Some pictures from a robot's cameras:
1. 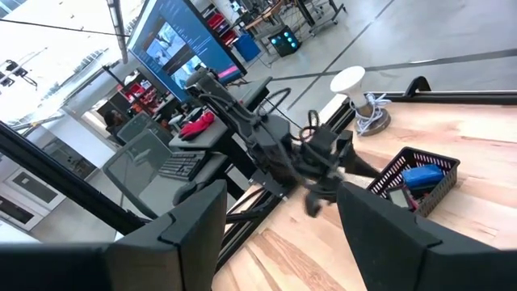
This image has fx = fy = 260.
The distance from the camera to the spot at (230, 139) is 1.10 meters.
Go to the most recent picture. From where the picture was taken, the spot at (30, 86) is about 4.18 meters away.
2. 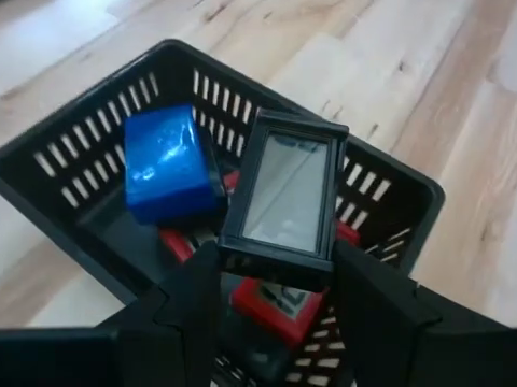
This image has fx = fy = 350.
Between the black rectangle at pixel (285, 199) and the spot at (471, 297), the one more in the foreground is the black rectangle at pixel (285, 199).
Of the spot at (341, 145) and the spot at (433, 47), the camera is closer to the spot at (341, 145).
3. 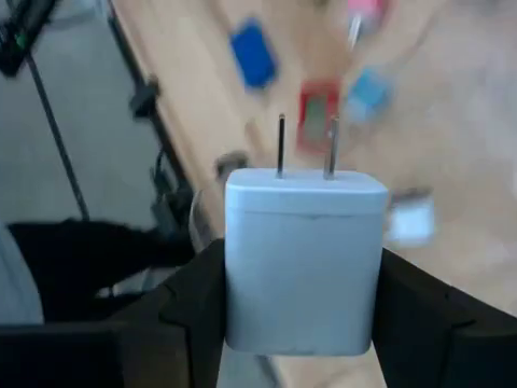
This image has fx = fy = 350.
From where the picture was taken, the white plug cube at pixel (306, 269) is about 0.07 meters away.
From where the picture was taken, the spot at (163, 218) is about 0.39 meters away.
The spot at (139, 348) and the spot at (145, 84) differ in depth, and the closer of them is the spot at (139, 348).
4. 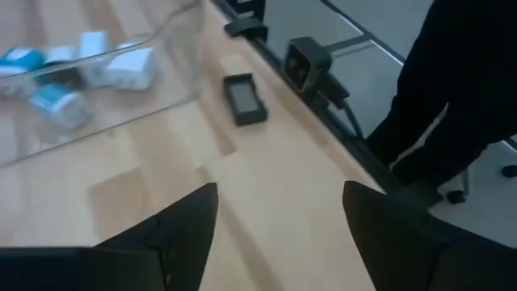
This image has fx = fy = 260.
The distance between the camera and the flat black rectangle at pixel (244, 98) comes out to 0.30 meters.
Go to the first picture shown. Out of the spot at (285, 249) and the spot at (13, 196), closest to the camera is the spot at (285, 249).
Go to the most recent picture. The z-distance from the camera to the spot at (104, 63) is 0.24 meters.
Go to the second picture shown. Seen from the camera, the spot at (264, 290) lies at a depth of 0.16 meters.
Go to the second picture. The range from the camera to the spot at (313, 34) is 0.30 meters.
